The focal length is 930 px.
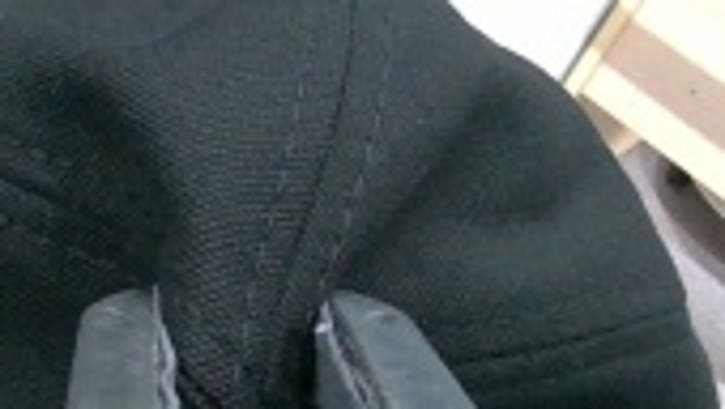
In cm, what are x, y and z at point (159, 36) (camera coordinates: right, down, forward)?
(-3.4, -2.8, 15.4)

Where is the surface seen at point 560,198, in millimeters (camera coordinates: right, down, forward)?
(34, -1, 176)

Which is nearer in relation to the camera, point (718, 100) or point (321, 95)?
point (321, 95)

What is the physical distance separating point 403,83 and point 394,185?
2.1 cm

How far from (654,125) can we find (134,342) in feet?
4.88

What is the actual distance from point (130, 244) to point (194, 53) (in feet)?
0.11

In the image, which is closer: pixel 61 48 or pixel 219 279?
pixel 219 279

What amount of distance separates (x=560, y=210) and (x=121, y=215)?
0.08 meters

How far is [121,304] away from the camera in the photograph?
0.12 meters

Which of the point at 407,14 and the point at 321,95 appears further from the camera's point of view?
the point at 407,14

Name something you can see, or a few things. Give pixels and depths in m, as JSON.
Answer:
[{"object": "black cap", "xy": [198, 202], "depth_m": 0.127}]

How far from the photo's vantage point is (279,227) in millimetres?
132

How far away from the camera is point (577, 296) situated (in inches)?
6.35

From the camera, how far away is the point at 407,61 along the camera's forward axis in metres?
0.16

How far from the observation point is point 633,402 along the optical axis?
0.16m

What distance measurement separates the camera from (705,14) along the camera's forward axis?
1.42 metres

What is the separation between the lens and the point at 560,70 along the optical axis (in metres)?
1.55

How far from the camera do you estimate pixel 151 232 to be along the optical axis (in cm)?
13.2
